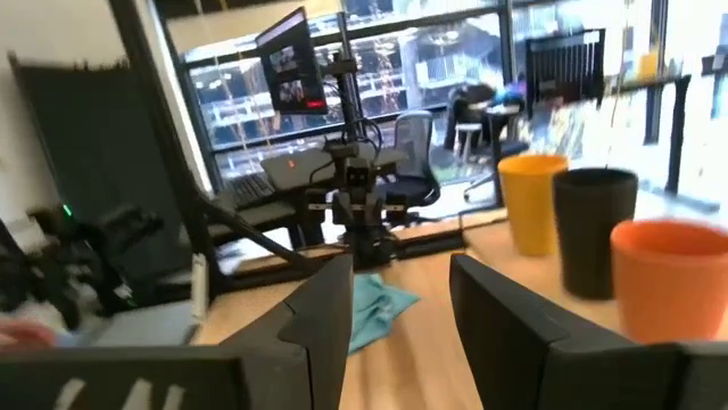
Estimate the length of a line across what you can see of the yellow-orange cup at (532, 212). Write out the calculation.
Physical size: about 13.7 cm
Edges: (532, 155), (532, 255)
Size in the image = 255 - 155 = 100 px
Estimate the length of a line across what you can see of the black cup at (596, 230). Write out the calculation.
Physical size: about 13.8 cm
Edges: (596, 169), (596, 298)
Size in the image = 298 - 169 = 129 px
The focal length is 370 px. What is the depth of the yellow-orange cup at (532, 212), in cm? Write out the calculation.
Distance = focal length * physical size / size in the image = 370 * 13.7 / 100 = 50.7 cm
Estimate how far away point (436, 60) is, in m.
3.72
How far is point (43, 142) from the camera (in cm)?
250.3
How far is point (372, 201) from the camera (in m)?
0.66
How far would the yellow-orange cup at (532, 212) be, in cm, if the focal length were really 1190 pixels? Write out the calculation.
Distance = focal length * physical size / size in the image = 1190 * 13.7 / 100 = 163.0 cm
